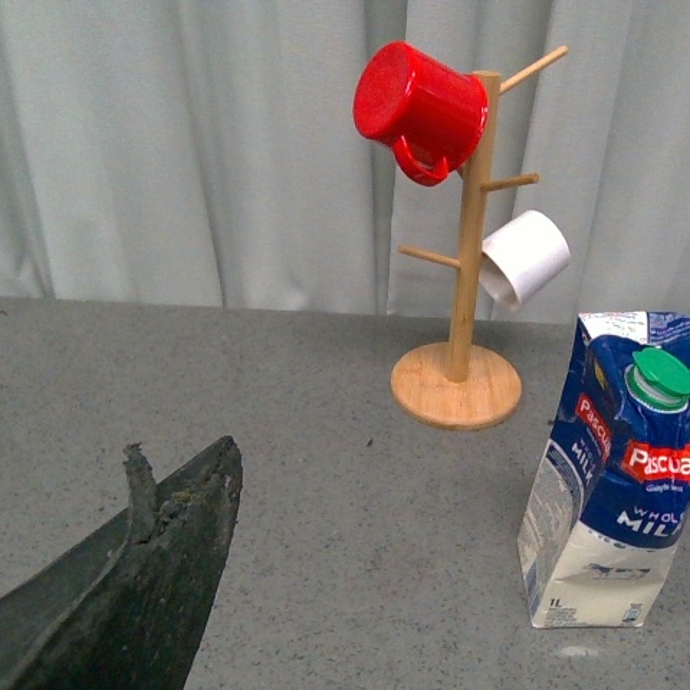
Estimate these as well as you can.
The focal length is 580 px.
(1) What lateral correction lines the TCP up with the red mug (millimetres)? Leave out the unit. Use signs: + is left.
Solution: 10
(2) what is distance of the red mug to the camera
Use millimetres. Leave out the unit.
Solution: 374
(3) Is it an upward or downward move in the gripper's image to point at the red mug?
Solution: up
